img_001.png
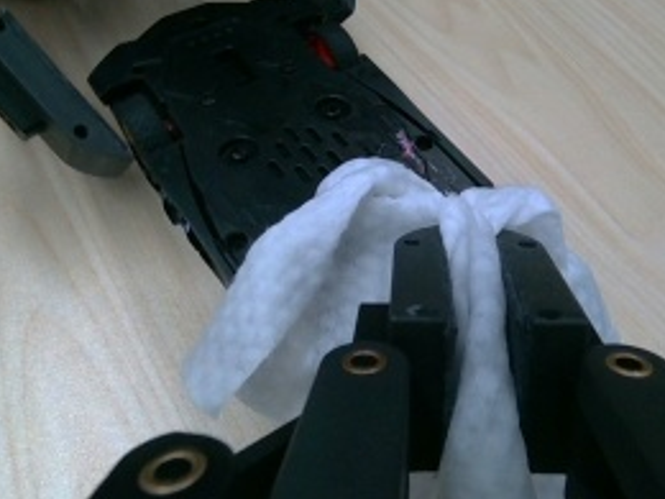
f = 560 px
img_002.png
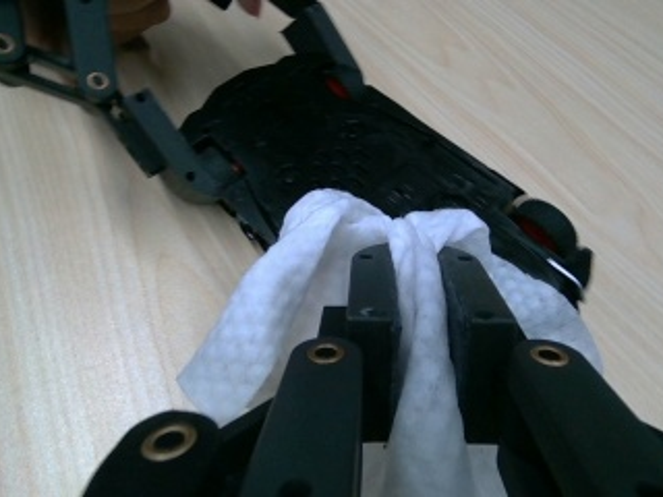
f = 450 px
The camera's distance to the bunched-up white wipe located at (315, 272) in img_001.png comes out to 82 millimetres.
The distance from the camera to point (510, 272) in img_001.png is 81 millimetres.
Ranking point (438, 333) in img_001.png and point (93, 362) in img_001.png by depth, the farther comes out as point (93, 362) in img_001.png.
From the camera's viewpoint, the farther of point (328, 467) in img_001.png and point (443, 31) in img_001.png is point (443, 31) in img_001.png.
